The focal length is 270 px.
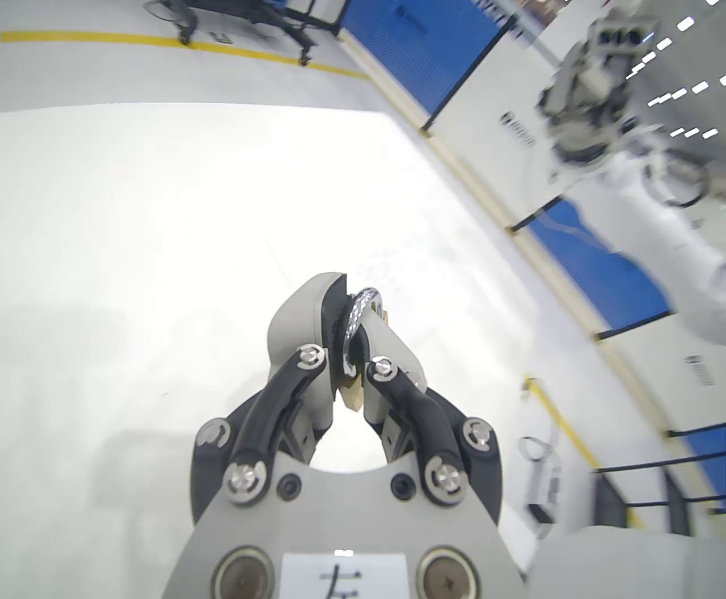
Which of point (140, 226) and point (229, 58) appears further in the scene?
point (229, 58)

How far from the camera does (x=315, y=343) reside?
10.2 centimetres

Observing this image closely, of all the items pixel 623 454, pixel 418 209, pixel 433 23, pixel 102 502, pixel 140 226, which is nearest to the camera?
pixel 102 502

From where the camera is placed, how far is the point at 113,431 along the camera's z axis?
158 millimetres

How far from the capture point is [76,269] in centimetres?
18.2

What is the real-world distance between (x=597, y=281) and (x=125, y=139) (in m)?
3.535

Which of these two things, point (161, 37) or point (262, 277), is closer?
point (262, 277)

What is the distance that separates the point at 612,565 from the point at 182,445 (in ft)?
1.514

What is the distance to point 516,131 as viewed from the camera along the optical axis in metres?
2.349

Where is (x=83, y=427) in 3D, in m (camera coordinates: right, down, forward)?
(-0.162, 0.077, 0.151)

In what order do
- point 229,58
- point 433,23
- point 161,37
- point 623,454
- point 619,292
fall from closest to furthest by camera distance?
point 161,37 → point 229,58 → point 623,454 → point 433,23 → point 619,292

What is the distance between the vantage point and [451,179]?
2.578 m

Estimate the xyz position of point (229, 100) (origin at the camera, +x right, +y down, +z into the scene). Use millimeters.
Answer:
(-670, -1089, 1425)

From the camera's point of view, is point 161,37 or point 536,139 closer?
point 161,37

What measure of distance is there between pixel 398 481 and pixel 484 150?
10.398 ft

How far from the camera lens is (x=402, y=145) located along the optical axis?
58.8cm

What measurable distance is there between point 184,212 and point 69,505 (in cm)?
22.5

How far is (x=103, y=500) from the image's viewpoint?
14.2 centimetres

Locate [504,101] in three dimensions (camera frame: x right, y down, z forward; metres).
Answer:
(1.342, -1.743, 2.281)

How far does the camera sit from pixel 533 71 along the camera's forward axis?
2070 millimetres

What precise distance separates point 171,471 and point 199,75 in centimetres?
194.6

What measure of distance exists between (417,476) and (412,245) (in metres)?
0.395

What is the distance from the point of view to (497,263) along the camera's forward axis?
0.592 meters
